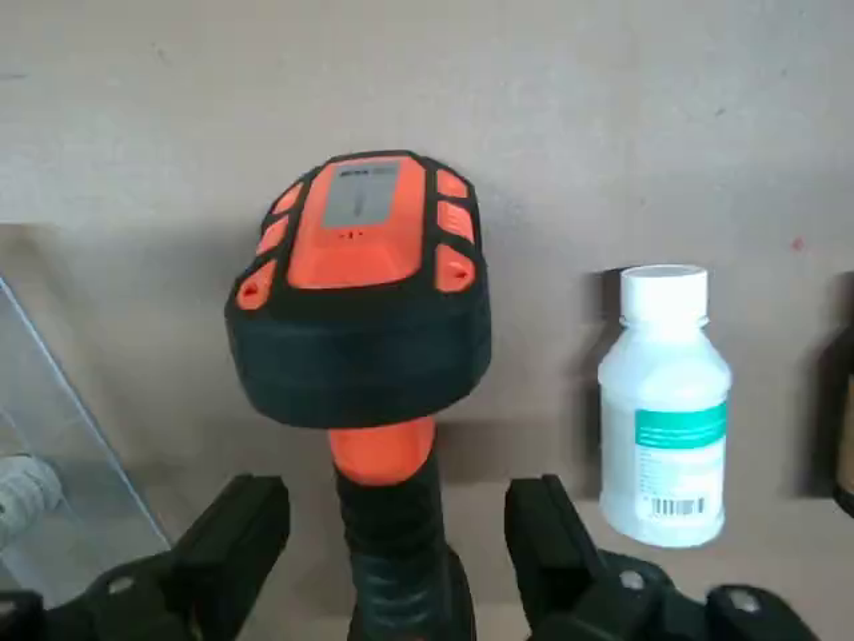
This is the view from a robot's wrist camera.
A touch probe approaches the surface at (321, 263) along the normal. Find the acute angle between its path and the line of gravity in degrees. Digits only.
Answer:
52
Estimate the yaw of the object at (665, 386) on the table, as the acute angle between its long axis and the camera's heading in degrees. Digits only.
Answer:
5
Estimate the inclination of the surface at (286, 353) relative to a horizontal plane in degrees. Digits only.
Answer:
17
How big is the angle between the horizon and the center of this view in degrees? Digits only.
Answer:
76
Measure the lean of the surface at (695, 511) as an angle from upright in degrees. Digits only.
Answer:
86
